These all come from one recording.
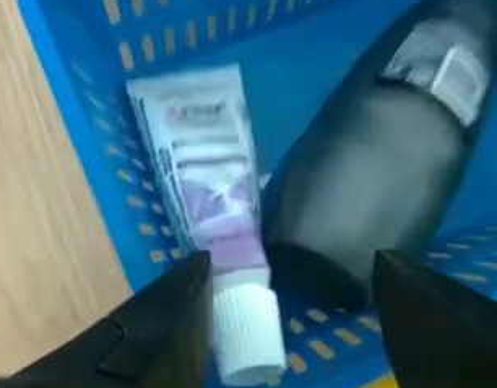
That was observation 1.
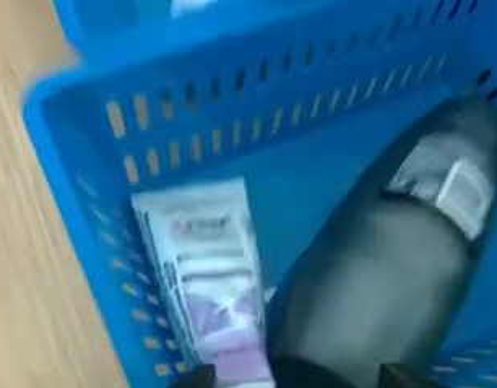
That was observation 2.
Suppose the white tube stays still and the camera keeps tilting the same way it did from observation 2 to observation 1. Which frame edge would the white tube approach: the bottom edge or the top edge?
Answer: the top edge
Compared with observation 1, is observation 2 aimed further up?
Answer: yes
